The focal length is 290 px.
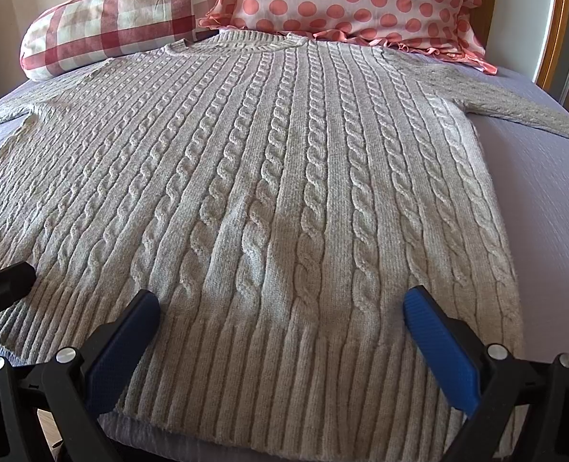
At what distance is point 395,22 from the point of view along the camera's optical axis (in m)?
0.382

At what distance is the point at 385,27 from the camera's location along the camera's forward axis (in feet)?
1.280

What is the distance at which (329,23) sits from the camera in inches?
15.53

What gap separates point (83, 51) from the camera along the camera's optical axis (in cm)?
36.5

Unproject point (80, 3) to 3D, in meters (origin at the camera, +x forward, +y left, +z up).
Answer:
(0.313, 0.369, 0.400)

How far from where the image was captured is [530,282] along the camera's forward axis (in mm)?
139

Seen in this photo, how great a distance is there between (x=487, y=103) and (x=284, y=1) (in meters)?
0.340

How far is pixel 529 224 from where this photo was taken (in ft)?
0.551

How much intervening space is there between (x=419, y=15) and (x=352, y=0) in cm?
12.3

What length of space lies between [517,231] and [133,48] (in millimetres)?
570

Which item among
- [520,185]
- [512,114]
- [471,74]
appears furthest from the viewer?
[471,74]

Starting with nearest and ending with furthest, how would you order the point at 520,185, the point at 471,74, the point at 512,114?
the point at 520,185, the point at 512,114, the point at 471,74

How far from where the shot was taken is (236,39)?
0.335 metres

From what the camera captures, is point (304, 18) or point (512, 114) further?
point (304, 18)

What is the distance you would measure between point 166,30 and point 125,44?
78 mm

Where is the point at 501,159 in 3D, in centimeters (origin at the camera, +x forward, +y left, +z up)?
(21.6, -20.3, 6.3)

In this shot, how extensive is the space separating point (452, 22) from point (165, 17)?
1.662 ft

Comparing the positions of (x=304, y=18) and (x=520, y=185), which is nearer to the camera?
(x=520, y=185)

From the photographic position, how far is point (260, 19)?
1.278ft

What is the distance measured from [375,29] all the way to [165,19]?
348mm

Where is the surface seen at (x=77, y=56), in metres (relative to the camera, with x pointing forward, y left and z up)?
(0.369, 0.377, 0.310)

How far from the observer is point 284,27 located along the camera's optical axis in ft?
1.317

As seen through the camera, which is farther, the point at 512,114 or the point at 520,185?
the point at 512,114
